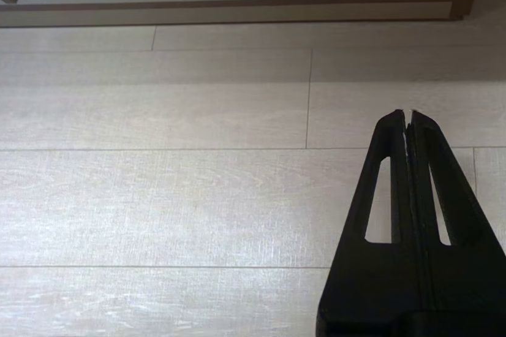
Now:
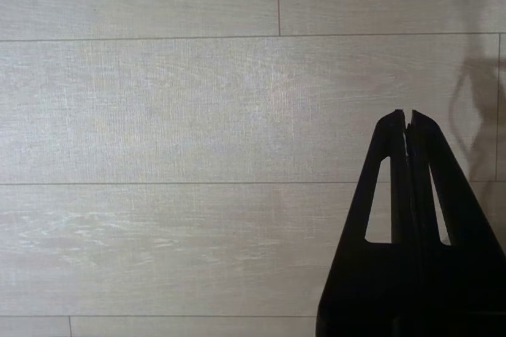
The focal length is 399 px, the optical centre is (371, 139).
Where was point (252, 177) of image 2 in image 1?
[272, 262]
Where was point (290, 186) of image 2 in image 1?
[304, 270]
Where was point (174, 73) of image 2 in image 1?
[221, 175]
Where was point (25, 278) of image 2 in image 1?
out of view
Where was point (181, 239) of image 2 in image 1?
[200, 321]
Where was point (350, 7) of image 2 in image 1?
[360, 128]
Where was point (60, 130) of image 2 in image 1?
[119, 219]
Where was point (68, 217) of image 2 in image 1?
[104, 298]
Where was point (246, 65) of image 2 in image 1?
[278, 170]
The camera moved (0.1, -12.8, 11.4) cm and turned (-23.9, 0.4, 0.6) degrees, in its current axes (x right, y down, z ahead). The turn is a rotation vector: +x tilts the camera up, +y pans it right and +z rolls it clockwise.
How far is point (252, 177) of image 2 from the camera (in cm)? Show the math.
In image 1: (272, 262)
Lens distortion: small
Corrected for the turn = (272, 262) rotated by (23.9, -0.4, -0.6) degrees = (273, 93)
Shift in y = 93 - 177 = -84 px
Pixels from centre = 93 - 139 = -46 px
Depth = (focal length * move down - pixels from centre * move ahead) / shift = (399 * (-12.8) - (-46) * 11.4) / (-84) = (-5107.2 - (-524.4)) / (-84) = -4582.8 / (-84) = 54.6 cm
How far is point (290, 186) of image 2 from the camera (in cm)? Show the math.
In image 1: (304, 270)
Lens distortion: small
Corrected for the turn = (304, 270) rotated by (23.9, -0.4, -0.6) degrees = (305, 100)
Shift in y = 100 - 186 = -86 px
Pixels from centre = 100 - 139 = -39 px
Depth = (focal length * move down - pixels from centre * move ahead) / shift = (399 * (-12.8) - (-39) * 11.4) / (-86) = (-5107.2 - (-444.6)) / (-86) = -4662.6 / (-86) = 54.2 cm
